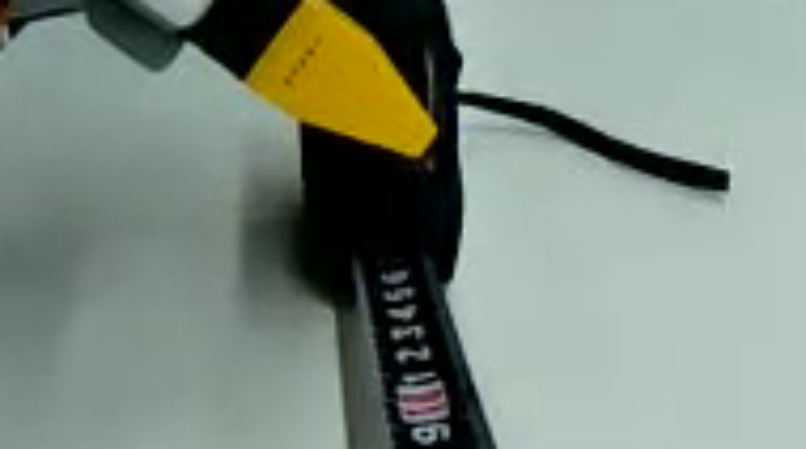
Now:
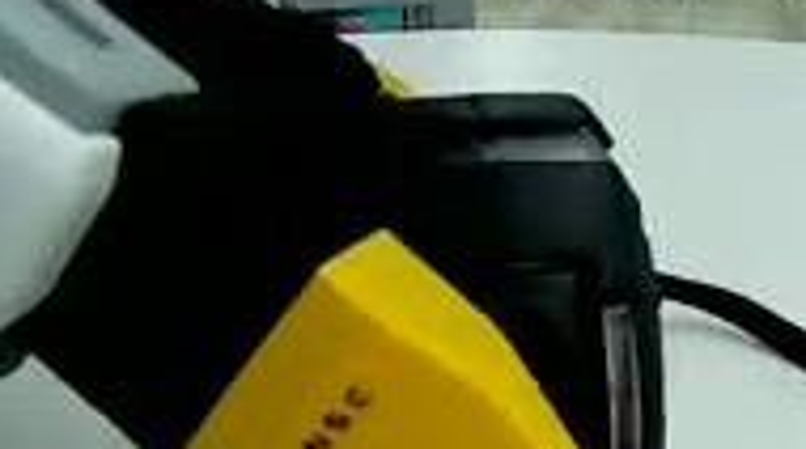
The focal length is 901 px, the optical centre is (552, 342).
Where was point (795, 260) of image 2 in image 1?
[601, 96]
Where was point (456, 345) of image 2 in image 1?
[344, 30]
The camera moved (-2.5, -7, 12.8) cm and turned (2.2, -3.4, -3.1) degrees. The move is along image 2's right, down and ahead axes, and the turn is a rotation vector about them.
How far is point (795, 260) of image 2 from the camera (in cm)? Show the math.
In image 1: (601, 96)
Lens distortion: small
With the camera's turn undone = (601, 96) rotated by (-2.2, 3.4, 3.1) degrees = (666, 136)
Shift in x = 666 - 795 = -129 px
Pixels from centre = 666 - 552 = 114 px
Depth = (focal length × move right - pixels from centre × move ahead) / shift = (901 × (-2.5) - 114 × 12.8) / (-129) = (-2252.5 - 1459.2) / (-129) = -3711.7 / (-129) = 28.8 cm
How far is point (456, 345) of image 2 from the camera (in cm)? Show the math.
In image 1: (344, 30)
Lens distortion: too large to triangulate
Depth by eye ≈ 8.2 cm
